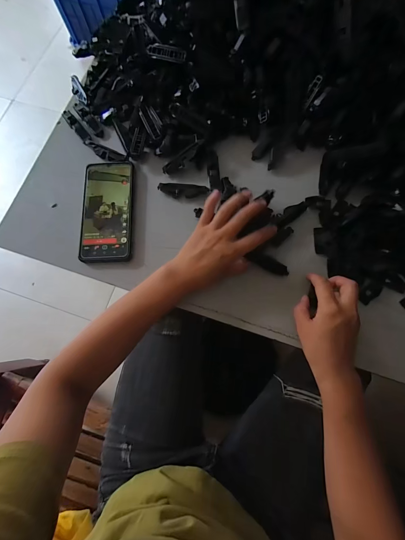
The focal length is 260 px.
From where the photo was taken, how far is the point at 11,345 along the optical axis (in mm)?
919

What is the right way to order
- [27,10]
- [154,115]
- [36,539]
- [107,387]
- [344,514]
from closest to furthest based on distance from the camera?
1. [36,539]
2. [344,514]
3. [154,115]
4. [107,387]
5. [27,10]

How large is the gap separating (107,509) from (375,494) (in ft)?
1.175

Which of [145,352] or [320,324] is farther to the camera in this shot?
[145,352]

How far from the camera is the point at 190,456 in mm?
415

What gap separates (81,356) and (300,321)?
26.9cm

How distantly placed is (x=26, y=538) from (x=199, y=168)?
1.499ft

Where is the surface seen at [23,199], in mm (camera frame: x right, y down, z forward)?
(-297, -117, 435)

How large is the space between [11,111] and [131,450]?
1391 mm

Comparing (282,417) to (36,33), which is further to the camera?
(36,33)

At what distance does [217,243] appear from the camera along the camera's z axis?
0.340 m

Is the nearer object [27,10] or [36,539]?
[36,539]

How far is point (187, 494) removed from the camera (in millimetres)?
365

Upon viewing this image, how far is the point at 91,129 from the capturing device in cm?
46.4

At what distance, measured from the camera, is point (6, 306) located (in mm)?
974

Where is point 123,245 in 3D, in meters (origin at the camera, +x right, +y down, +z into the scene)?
(-0.121, -0.038, 0.401)

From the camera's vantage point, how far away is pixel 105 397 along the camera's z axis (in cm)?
61.7

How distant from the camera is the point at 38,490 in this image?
20.0 centimetres

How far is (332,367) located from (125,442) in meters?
0.353

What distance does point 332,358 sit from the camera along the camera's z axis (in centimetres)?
30.8

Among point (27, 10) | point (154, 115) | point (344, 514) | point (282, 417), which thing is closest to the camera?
point (344, 514)

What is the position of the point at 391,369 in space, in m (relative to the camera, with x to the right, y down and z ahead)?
(0.259, 0.137, 0.362)

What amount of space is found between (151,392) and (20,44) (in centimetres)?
197.4
